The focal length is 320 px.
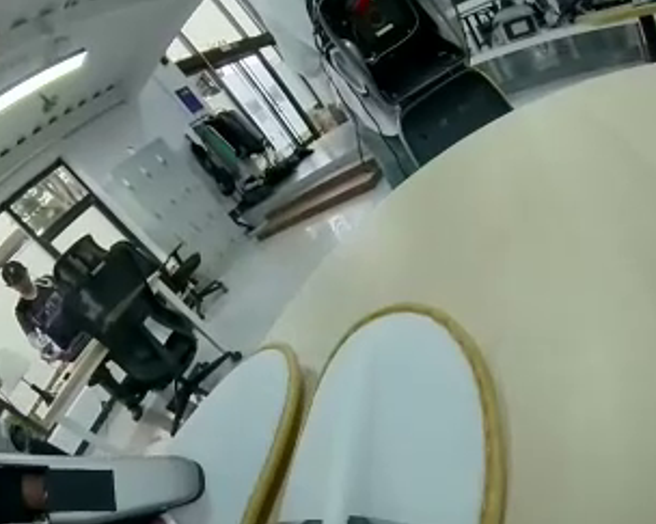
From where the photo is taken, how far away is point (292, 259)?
3225 millimetres

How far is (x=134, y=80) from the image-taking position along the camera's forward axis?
4.399 m

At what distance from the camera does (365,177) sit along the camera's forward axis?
340.9 centimetres

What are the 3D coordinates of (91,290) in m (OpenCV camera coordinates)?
(-1.210, 0.081, 1.487)

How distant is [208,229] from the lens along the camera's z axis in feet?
15.721

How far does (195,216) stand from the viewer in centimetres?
469.0

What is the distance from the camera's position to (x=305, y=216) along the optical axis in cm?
403.7

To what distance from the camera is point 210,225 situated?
4.842 metres

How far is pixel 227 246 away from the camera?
4.934m

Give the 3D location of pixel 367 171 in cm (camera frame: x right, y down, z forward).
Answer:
(40.7, -94.9, 347.9)

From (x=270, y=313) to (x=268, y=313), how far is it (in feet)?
0.129

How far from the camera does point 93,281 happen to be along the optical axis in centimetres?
150.0

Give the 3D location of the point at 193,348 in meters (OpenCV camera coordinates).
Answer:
(-0.826, 0.494, 1.854)
